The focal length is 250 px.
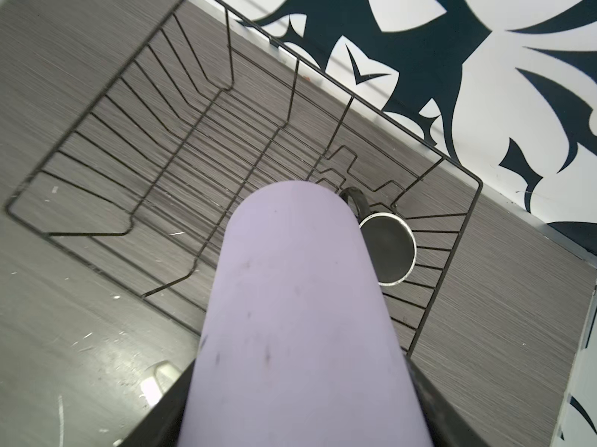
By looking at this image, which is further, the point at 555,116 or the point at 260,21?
the point at 260,21

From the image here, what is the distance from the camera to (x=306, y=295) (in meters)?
0.080

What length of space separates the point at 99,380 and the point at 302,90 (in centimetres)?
50.9

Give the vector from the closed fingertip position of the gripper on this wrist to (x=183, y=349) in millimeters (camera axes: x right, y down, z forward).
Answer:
(-166, 116, 264)

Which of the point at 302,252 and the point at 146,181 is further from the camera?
the point at 146,181

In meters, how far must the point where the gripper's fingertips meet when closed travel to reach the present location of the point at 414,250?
0.238

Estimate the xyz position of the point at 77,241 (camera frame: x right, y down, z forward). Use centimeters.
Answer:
(-31.4, 2.5, 36.1)

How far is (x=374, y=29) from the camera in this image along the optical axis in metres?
0.346

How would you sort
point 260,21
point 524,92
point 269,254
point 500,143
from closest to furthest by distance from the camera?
point 269,254 → point 524,92 → point 500,143 → point 260,21

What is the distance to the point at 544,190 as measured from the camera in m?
0.420

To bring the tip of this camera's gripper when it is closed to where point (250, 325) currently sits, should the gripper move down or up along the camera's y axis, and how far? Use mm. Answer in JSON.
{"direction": "up", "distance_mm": 23}

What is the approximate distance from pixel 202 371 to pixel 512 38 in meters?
0.413

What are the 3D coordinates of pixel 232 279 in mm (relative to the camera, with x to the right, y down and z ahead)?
(-24, 19, 90)

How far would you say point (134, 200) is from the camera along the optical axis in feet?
1.240

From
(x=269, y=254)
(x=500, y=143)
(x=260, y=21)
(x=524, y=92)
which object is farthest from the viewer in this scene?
(x=260, y=21)

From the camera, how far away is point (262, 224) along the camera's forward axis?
0.101 m

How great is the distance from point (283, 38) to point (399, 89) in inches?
8.32

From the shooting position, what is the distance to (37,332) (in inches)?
13.39

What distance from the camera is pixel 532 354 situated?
0.415 metres

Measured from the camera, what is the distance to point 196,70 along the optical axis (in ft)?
1.384

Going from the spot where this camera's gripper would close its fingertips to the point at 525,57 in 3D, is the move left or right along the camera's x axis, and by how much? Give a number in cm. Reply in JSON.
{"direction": "right", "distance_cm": 26.2}

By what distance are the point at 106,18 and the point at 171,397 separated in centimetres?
57.0

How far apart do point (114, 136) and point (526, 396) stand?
76.0 cm

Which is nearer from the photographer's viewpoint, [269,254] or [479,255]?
[269,254]

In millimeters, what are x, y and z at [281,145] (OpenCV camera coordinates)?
(-29, -122, 422)

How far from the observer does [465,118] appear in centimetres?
38.5

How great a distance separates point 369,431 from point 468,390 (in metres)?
0.469
